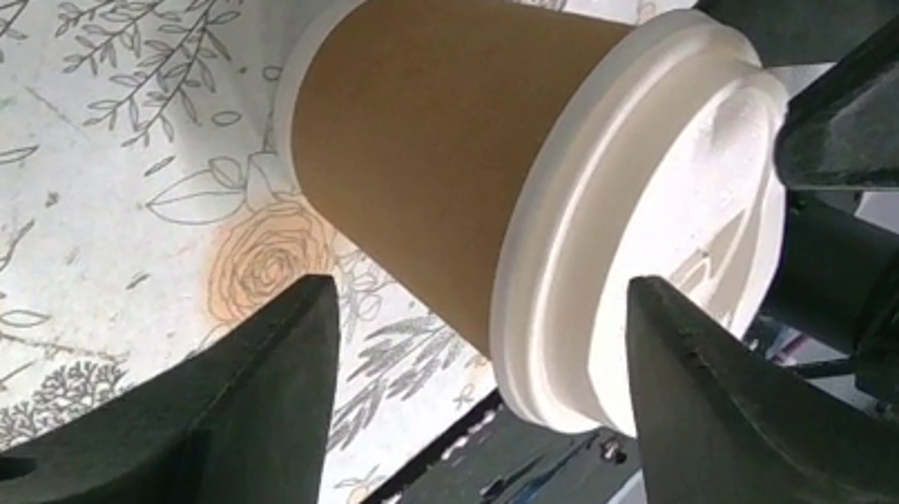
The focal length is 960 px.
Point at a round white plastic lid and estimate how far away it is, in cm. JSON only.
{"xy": [650, 195], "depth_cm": 16.7}
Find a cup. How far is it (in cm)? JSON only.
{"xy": [525, 146], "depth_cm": 17.4}
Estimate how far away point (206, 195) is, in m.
0.227
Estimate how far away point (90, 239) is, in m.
0.209
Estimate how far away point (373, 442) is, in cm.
31.0
